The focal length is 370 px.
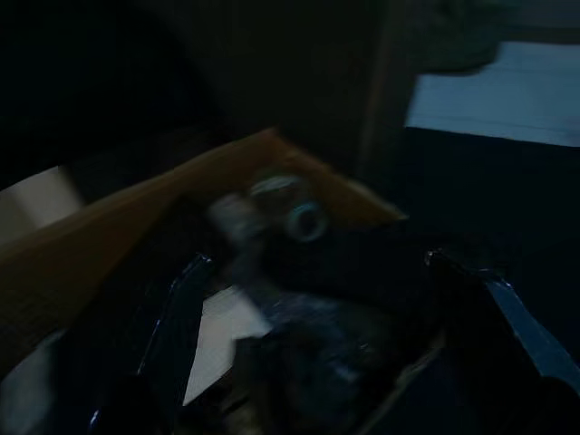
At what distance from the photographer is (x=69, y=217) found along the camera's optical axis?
0.340m

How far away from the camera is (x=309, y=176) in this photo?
1.418ft

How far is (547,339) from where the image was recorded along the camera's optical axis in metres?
0.072

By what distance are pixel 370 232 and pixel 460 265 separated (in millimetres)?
276

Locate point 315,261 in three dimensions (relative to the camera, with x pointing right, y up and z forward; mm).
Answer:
(23, -41, 356)

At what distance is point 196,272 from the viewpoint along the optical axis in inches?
3.67

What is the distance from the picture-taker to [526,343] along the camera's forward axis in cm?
7.0

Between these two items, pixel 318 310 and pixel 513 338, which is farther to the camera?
pixel 318 310

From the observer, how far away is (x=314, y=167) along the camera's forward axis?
42.8cm

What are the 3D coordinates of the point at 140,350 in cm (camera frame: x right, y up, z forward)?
(-2.8, -2.4, 6.8)

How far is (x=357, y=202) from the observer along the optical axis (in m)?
0.404

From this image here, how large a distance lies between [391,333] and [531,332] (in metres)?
0.241

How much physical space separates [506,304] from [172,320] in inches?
2.64

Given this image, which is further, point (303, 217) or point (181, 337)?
point (303, 217)

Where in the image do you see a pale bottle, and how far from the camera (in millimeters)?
(271, 204), 400 millimeters

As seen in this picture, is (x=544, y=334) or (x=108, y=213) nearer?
(x=544, y=334)

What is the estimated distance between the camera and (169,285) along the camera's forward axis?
0.264 ft

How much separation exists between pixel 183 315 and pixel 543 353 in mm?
72
